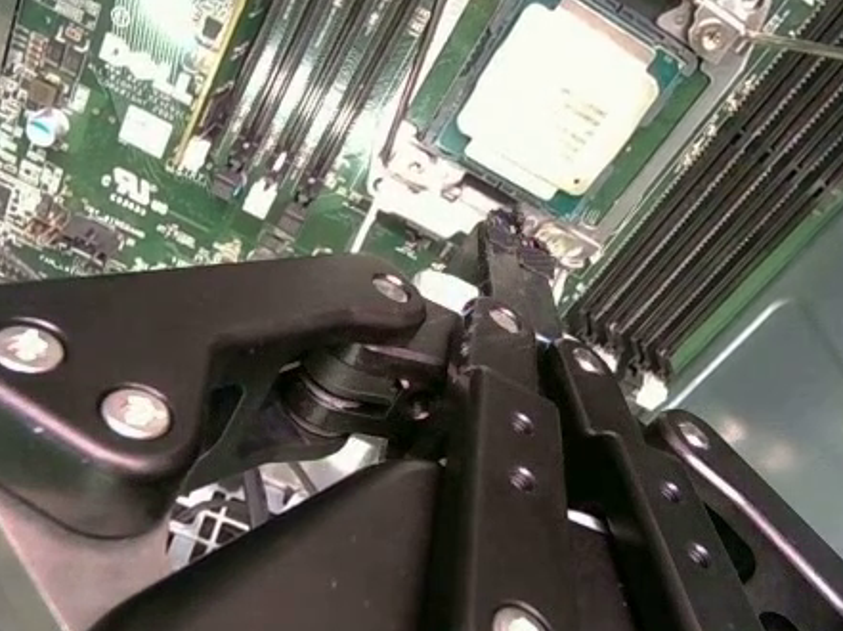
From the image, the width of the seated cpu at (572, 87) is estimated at 42 mm.
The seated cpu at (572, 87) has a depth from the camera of 196 mm.
